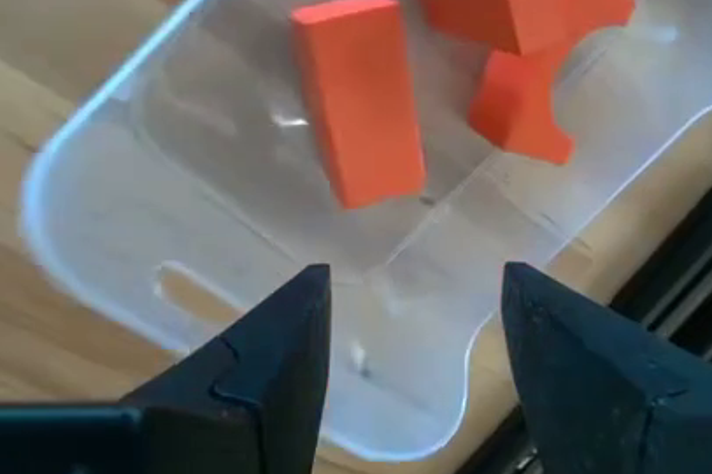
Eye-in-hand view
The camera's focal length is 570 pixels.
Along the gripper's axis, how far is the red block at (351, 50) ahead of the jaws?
Roughly 3.0 inches ahead of the tips.
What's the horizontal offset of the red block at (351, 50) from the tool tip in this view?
It comes to 0.6 inches left.
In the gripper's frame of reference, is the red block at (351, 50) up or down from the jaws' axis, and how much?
It's 1.4 inches up.
